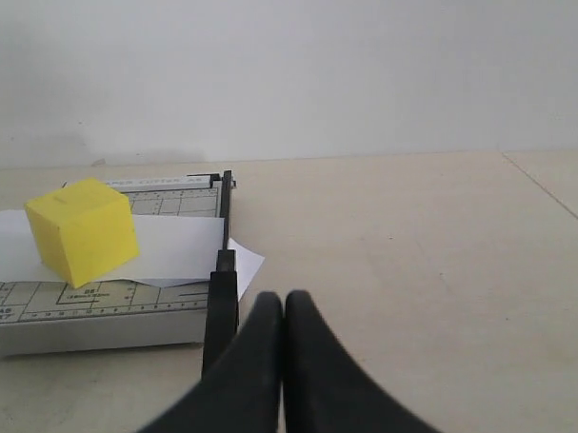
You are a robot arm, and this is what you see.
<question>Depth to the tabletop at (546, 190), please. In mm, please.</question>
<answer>616 millimeters.</answer>
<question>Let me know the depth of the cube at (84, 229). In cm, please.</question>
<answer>38.2 centimeters.</answer>
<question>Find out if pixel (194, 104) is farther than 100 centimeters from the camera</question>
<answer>Nope.</answer>
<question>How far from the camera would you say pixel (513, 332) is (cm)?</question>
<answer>40.6 centimeters.</answer>
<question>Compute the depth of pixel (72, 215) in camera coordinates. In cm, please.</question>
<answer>38.0 centimeters.</answer>
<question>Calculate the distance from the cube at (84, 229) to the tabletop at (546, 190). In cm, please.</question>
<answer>55.2 centimeters.</answer>
